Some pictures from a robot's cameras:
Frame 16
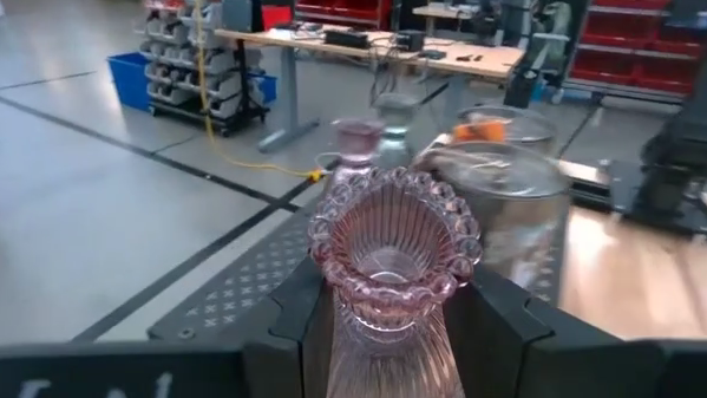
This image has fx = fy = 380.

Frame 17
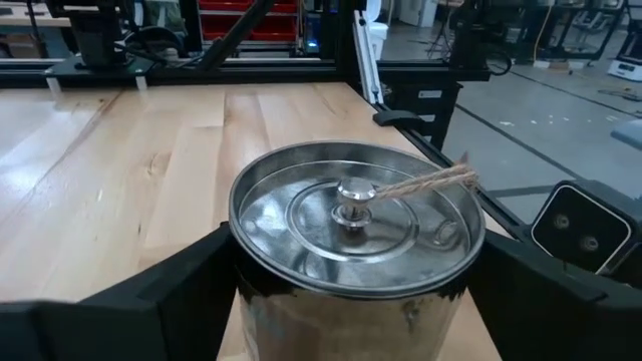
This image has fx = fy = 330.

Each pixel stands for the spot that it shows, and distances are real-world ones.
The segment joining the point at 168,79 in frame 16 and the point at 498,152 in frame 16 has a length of 10.4 feet.
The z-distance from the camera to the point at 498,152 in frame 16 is 0.8 feet.
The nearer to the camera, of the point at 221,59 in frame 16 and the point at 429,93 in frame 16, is the point at 221,59 in frame 16.
